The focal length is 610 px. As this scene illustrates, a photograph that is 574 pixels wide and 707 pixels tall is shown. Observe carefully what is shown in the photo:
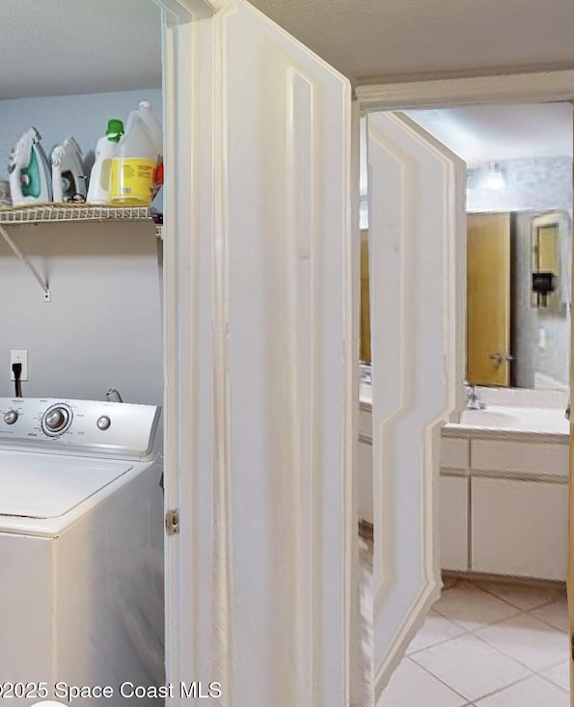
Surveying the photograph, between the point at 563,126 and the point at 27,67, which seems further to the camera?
the point at 563,126

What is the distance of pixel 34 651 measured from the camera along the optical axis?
1318 mm

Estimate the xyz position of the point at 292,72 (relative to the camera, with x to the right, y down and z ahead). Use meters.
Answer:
(0.01, -0.62, 1.33)

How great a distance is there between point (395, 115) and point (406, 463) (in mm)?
1548

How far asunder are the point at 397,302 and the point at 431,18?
1.63 meters

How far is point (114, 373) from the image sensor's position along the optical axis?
2132 mm

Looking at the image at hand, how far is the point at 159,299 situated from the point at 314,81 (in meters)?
0.96

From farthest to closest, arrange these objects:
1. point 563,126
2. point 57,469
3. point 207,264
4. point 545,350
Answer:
1. point 545,350
2. point 563,126
3. point 57,469
4. point 207,264

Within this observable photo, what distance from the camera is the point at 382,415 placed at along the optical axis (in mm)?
2852

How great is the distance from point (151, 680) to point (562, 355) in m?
2.34

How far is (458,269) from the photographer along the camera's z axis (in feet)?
10.2

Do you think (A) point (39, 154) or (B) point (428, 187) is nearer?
(A) point (39, 154)

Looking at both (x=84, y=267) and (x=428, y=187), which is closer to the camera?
(x=84, y=267)

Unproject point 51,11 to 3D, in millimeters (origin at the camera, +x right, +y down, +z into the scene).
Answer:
(-573, -833, 1478)

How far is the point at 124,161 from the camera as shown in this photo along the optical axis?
1781 millimetres

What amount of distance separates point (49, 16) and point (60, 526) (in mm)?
1226

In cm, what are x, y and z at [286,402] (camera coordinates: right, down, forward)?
(0, 11, 138)

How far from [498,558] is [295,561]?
191 centimetres

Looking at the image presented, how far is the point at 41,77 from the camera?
1.94 m

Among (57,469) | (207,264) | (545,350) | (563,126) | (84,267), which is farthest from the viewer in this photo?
(545,350)

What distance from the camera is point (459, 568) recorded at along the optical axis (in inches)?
119

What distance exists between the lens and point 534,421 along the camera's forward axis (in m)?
2.95

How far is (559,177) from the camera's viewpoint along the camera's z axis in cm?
299
